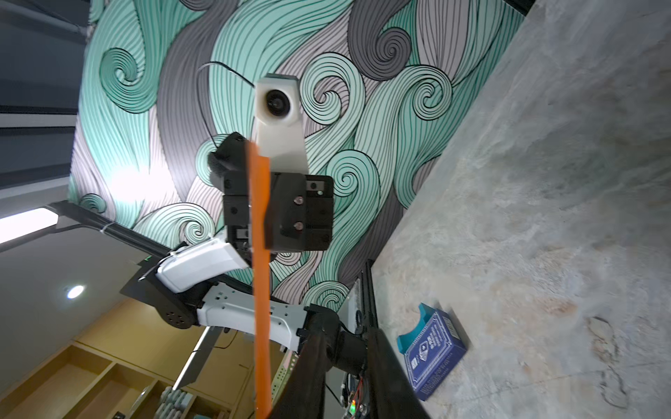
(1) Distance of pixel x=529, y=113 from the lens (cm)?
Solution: It's roughly 35.2cm from the lens.
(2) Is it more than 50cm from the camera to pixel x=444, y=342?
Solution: no
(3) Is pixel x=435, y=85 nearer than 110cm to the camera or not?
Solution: yes
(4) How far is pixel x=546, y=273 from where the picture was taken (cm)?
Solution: Close to 22.9cm.
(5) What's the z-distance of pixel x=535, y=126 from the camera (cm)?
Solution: I'd say 32.7cm.
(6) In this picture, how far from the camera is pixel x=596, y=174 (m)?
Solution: Depth: 0.223m.
